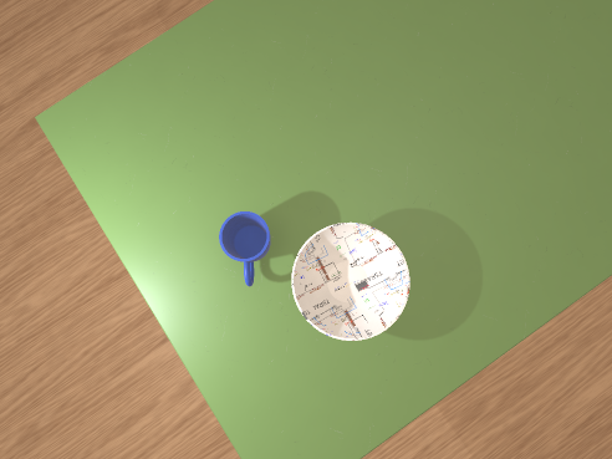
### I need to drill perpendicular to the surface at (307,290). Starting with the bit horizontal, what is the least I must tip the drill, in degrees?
46 degrees

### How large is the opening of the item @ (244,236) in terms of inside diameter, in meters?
0.07 m

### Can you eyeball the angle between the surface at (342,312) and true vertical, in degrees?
51 degrees

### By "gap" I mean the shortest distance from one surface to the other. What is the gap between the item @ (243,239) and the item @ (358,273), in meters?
0.05 m

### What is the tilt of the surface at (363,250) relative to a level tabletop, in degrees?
40 degrees

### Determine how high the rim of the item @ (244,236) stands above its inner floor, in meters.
0.07 m

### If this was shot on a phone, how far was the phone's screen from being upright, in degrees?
80 degrees

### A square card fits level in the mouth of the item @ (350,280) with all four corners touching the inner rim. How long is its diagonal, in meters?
0.17 m

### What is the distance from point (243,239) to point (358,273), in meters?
0.20 m

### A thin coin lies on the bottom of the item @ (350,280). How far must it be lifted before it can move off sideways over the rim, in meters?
0.05 m

